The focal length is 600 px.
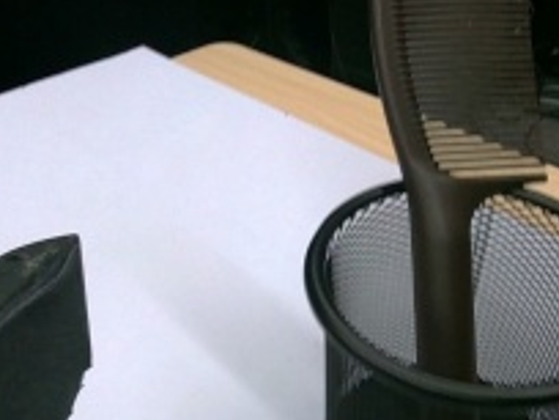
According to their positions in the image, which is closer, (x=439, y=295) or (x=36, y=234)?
(x=439, y=295)

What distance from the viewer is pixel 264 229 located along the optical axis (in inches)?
13.41

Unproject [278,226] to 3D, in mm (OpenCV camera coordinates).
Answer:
(-1, 10, 342)

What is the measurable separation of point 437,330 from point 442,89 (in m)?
0.061

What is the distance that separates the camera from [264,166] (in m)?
0.396

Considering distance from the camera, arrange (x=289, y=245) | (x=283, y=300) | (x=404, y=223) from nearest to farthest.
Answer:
(x=404, y=223)
(x=283, y=300)
(x=289, y=245)

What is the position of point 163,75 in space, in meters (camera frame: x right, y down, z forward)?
(-0.101, -0.116, 0.519)

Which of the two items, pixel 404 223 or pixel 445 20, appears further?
pixel 404 223

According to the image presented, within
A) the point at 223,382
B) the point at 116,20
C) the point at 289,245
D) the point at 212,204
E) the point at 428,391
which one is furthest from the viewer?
the point at 116,20

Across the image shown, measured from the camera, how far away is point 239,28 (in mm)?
1565

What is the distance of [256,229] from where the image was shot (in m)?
0.341

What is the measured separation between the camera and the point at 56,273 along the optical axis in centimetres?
8.1

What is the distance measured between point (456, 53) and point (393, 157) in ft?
0.937

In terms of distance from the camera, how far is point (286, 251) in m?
0.323

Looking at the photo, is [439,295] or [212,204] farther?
[212,204]

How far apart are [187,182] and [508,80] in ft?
0.858

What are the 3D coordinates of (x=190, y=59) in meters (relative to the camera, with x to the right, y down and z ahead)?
(-0.088, -0.149, 0.595)

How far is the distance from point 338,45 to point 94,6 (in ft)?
2.164

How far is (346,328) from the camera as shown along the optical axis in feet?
0.481

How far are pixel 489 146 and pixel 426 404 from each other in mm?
65

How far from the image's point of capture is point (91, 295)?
11.91 inches

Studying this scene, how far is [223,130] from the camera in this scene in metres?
0.438

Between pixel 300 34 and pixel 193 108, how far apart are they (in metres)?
1.180
